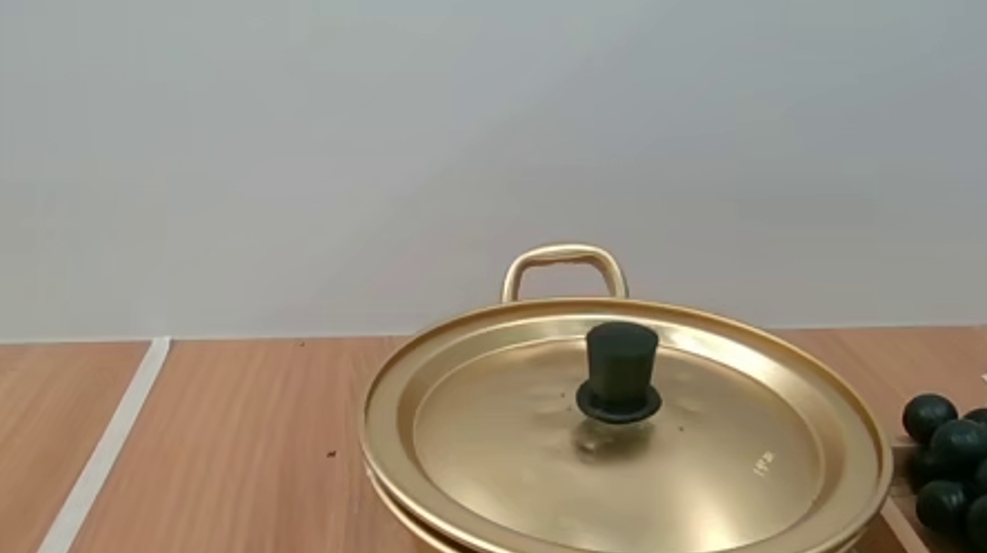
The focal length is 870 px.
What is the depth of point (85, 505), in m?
0.36
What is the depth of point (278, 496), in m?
0.37
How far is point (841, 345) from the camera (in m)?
0.49
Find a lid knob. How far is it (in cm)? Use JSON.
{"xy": [616, 396], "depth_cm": 27.9}
